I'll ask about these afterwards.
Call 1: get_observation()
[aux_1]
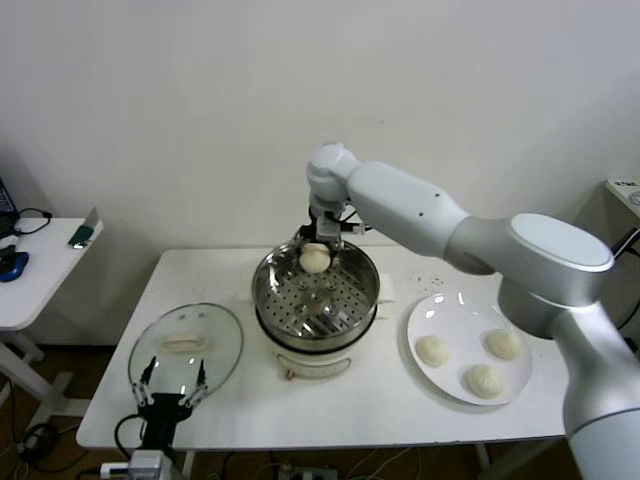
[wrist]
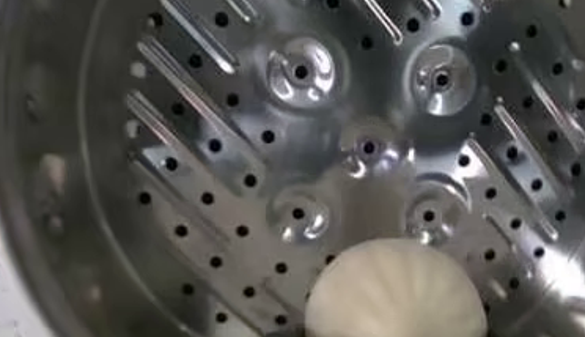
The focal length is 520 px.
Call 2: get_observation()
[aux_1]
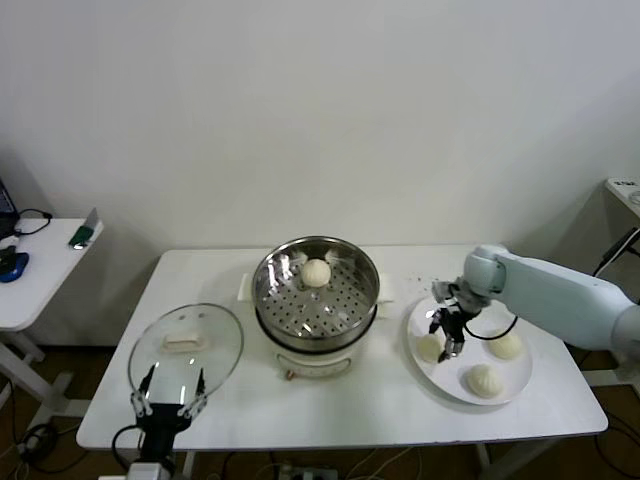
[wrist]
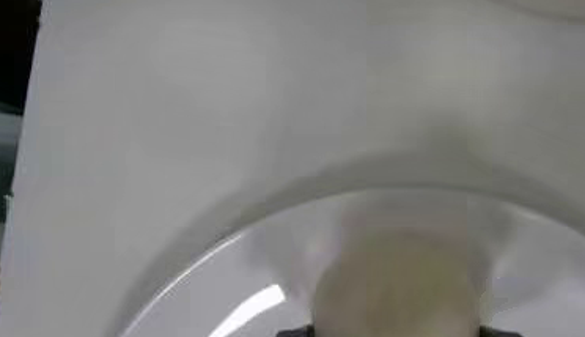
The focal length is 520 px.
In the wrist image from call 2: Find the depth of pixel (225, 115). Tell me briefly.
Looking through the camera, pixel (225, 115) is about 27.7 centimetres away.
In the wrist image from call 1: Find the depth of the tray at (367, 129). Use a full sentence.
The distance from the camera to the tray at (367, 129) comes out to 26.8 centimetres.
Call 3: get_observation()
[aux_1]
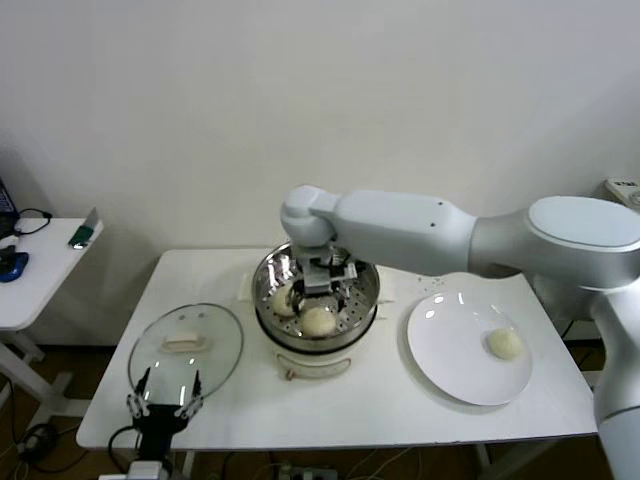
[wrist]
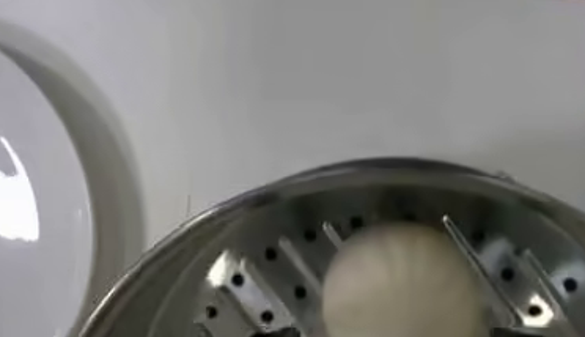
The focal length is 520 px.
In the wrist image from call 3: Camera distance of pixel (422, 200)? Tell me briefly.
Pixel (422, 200) sits 25.0 centimetres from the camera.
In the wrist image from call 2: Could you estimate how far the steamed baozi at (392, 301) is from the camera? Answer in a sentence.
Judging by eye, the steamed baozi at (392, 301) is 21.5 centimetres from the camera.
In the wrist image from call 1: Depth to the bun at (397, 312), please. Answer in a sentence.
Relative to the camera, the bun at (397, 312) sits at a depth of 21.1 centimetres.
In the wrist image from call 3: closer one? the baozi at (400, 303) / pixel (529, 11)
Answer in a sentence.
Between the baozi at (400, 303) and pixel (529, 11), the one more in the foreground is the baozi at (400, 303).
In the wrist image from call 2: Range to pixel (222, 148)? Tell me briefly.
The camera is separated from pixel (222, 148) by 27.4 centimetres.
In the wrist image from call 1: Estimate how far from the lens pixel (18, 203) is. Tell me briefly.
Measured from the camera, pixel (18, 203) is 21.2 centimetres away.
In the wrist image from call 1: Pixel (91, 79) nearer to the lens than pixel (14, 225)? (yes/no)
no
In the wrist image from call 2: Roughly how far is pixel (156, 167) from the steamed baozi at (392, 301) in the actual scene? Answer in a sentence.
The Euclidean distance from pixel (156, 167) to the steamed baozi at (392, 301) measures 14.0 centimetres.
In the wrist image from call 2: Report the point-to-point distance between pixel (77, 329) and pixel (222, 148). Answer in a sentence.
A string stretched from pixel (77, 329) to pixel (222, 148) would measure 11.6 centimetres.
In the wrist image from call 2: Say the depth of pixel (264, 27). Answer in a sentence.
Relative to the camera, pixel (264, 27) sits at a depth of 28.2 centimetres.
